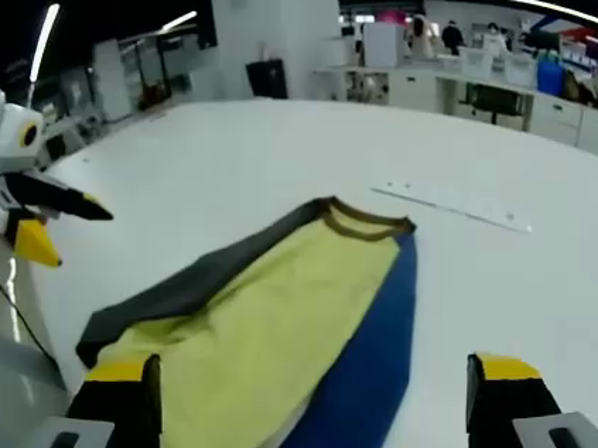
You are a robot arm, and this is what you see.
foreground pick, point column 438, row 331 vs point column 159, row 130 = point column 438, row 331
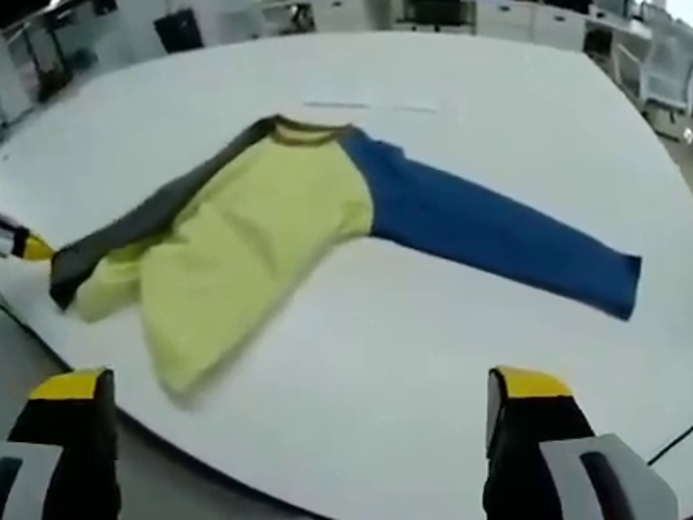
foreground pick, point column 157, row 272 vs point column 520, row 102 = point column 157, row 272
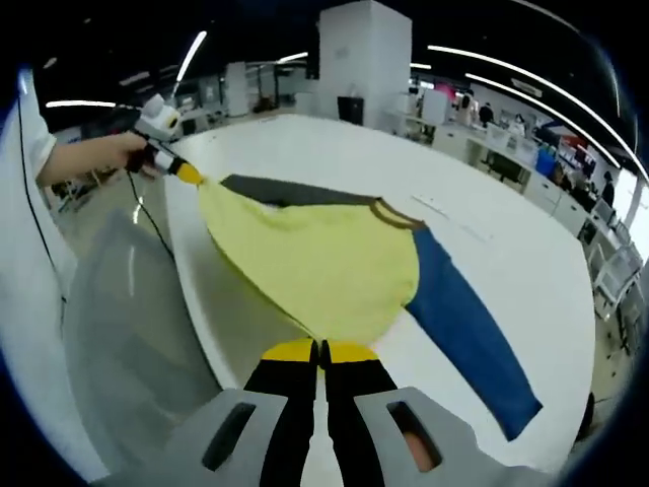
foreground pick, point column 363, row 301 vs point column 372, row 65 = point column 363, row 301
